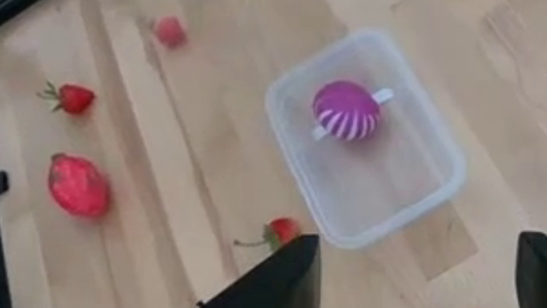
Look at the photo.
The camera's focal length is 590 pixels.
Input: The surface at (x=357, y=269) or the surface at (x=259, y=40), farther from camera?
Output: surface at (x=259, y=40)
Input: Depth of the surface at (x=46, y=77) from the viewer (cm)?
Output: 73.3
Input: Tell me how far into the scene the surface at (x=134, y=142) sits, measured from the camera. Report lengths in cm.
Output: 63.2
Input: closest to cam between the surface at (x=381, y=8) and the surface at (x=375, y=305)?
Output: surface at (x=375, y=305)
Input: How far does the camera sit from the surface at (x=538, y=51) (cm)?
Output: 47.4
Input: Not the pixel distance, the real one: how far is the surface at (x=375, y=305) from the surface at (x=259, y=40) (cm)?
Output: 30.0
Input: how far between the surface at (x=134, y=142) and the surface at (x=538, y=51)
Report lengths in cm.
Output: 40.8
